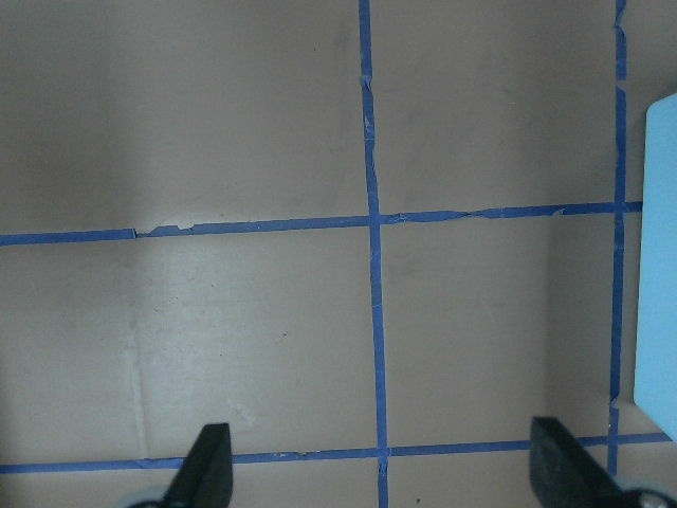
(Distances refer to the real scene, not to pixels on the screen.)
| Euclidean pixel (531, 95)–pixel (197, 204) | 33.2 centimeters |
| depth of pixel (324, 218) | 47.6 centimeters |
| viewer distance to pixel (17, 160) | 46.5 centimeters |
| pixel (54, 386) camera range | 49.9 centimeters |
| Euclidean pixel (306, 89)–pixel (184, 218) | 16.9 centimeters |
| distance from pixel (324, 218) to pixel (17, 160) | 29.7 centimeters |
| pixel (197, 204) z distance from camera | 47.3 centimeters |
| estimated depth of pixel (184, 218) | 47.5 centimeters |
